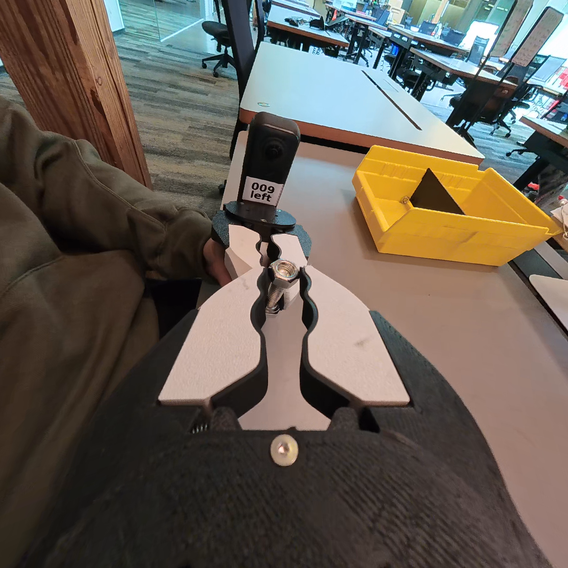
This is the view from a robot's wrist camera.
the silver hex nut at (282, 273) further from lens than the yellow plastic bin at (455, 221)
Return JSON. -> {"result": false}
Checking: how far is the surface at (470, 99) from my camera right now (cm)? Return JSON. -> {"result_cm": 260.0}
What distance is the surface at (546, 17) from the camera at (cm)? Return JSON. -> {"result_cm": 185.3}
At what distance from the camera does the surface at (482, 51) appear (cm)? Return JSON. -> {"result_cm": 385.4}
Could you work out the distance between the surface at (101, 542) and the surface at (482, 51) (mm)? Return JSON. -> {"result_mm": 6294}
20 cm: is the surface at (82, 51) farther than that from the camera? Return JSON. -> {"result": true}
